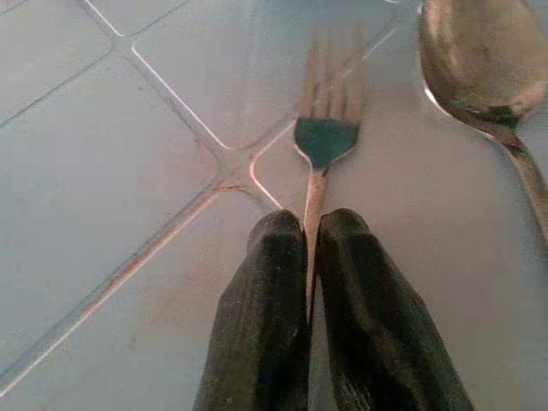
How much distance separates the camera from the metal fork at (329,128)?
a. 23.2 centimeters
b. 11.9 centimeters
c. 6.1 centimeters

b

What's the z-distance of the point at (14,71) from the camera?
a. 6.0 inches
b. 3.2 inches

a

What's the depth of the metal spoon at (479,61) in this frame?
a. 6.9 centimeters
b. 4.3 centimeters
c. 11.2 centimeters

c

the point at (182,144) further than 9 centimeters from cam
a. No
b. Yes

b

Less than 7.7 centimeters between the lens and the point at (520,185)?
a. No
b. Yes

a

